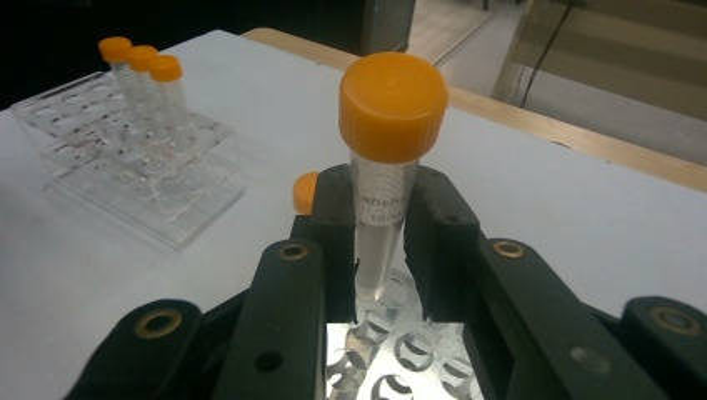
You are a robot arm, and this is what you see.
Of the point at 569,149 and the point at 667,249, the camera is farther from the point at 569,149.
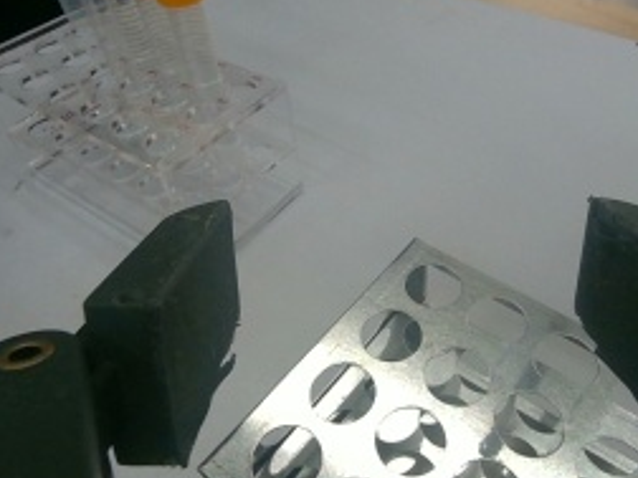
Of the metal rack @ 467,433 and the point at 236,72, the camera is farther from the point at 236,72.
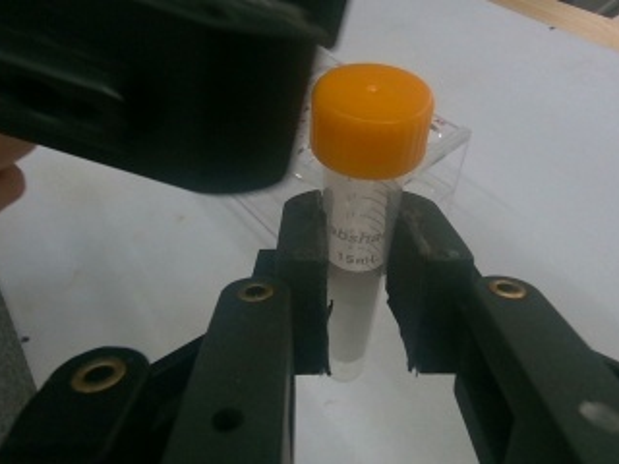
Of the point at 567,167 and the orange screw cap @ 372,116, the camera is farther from the point at 567,167.
